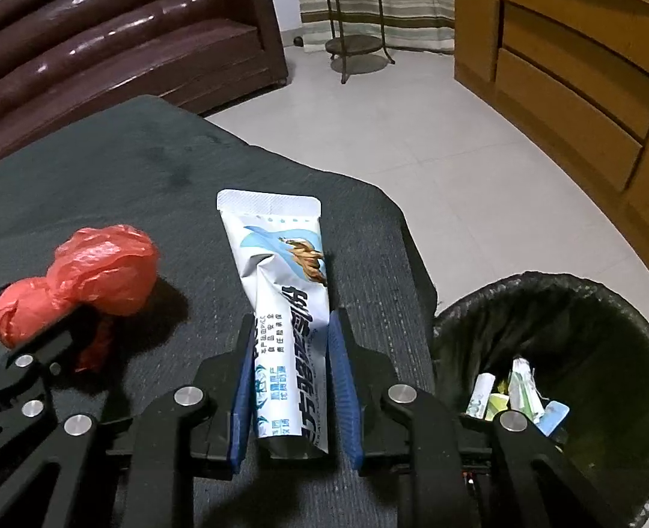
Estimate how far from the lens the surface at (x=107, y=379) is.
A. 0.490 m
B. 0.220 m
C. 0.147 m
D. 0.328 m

C

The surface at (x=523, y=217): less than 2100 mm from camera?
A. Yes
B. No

A

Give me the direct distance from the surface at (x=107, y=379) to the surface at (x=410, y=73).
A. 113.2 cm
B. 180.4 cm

B

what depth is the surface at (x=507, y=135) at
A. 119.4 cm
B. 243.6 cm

A

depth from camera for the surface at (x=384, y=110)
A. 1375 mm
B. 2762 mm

A

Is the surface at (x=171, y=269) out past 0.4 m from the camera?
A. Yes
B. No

B

